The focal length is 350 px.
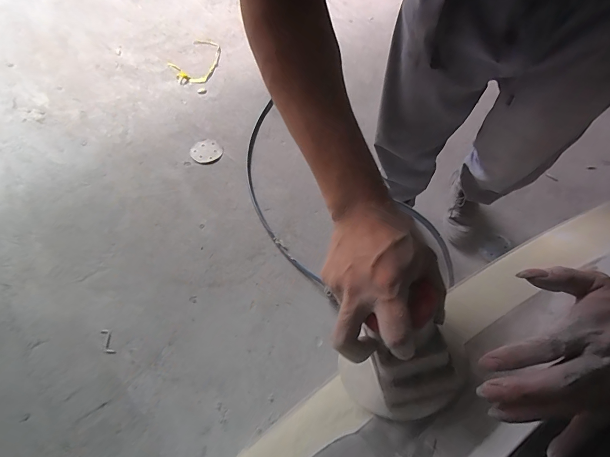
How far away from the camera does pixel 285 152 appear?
4.189ft

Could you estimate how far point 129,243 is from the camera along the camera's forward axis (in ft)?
3.65

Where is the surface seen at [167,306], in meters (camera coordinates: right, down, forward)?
(-0.388, 0.224, 1.005)

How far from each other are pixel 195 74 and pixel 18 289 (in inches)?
40.10

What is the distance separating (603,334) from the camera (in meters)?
0.24

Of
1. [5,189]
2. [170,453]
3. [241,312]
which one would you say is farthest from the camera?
[5,189]

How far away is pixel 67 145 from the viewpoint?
128.6cm

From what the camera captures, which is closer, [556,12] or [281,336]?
[556,12]

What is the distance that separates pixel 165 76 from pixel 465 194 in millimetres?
1303

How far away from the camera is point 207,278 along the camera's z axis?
1.05 meters

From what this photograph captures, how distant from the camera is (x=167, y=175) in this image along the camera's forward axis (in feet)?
4.06

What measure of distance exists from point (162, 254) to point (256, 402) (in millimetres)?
523

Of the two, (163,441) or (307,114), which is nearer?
(307,114)

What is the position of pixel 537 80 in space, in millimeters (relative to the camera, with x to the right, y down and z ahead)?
(338, -215, 483)

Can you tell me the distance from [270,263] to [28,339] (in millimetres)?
659

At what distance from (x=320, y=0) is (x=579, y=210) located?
1184mm

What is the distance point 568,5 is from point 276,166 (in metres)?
0.94

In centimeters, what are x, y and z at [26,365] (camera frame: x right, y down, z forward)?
(-70.4, 34.8, 91.3)

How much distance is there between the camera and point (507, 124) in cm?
56.1

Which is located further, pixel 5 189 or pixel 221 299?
pixel 5 189

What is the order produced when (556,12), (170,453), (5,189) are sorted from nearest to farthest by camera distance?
(556,12), (170,453), (5,189)

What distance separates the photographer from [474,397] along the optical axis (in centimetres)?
28.6

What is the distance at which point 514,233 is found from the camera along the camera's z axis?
42.85 inches
